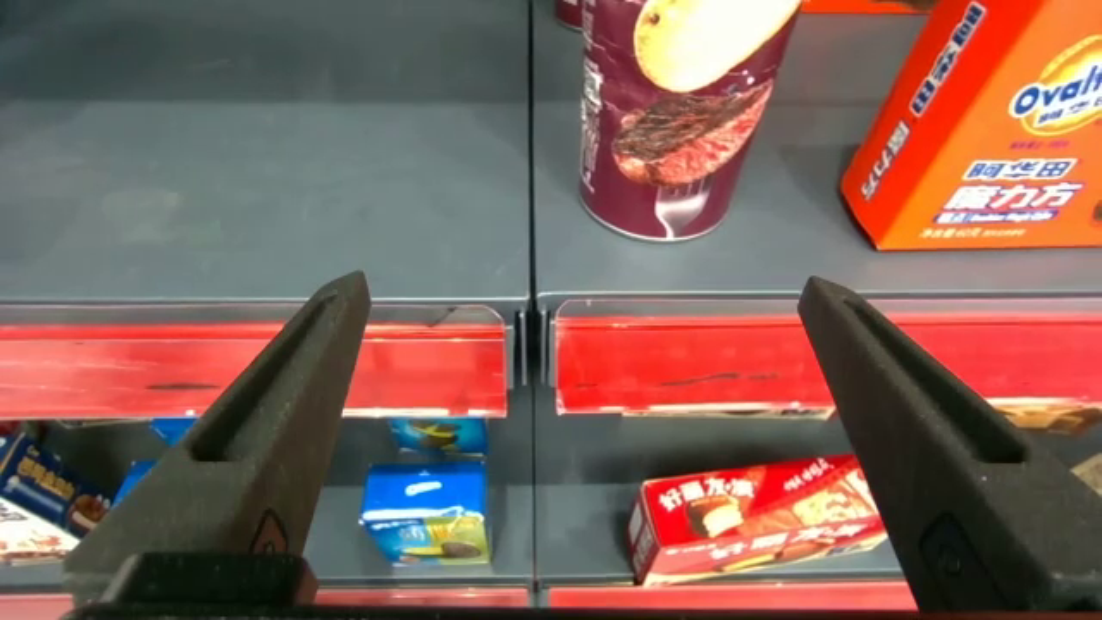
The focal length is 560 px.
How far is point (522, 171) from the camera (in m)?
0.263
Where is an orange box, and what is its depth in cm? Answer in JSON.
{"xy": [973, 174], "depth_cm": 20.0}
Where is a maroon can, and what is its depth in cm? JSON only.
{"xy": [682, 54], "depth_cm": 17.4}
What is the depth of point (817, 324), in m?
0.118
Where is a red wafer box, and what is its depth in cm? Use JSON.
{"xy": [760, 517], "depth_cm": 46.1}
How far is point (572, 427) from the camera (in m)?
0.620
